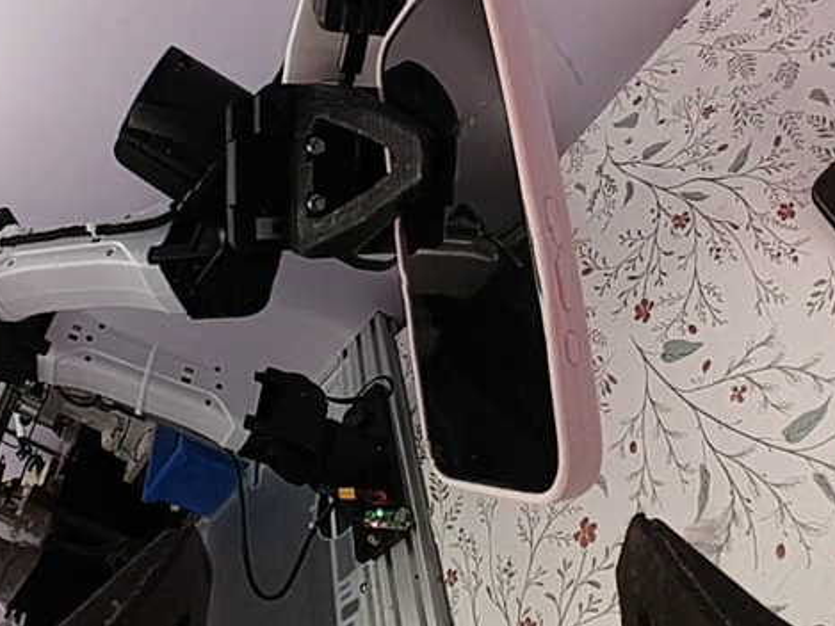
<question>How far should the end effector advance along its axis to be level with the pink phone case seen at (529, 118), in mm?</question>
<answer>Approx. 76 millimetres.</answer>
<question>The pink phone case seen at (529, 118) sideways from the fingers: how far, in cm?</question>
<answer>Right: 2.8 centimetres.</answer>
